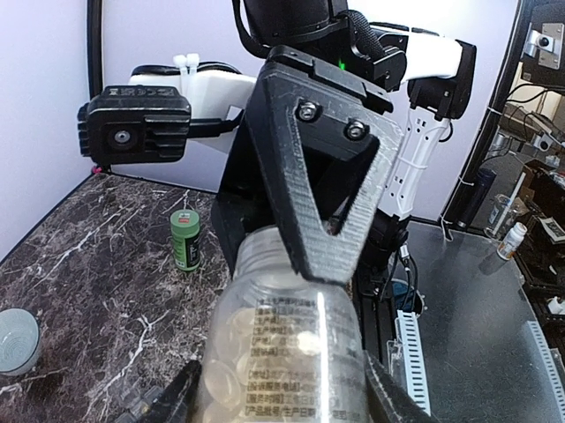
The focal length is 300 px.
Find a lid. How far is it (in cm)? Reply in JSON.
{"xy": [185, 220], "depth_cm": 48.8}
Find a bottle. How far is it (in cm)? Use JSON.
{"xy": [283, 360], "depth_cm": 6.8}
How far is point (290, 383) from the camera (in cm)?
6.3
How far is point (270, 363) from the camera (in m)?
0.068
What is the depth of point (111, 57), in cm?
65.0
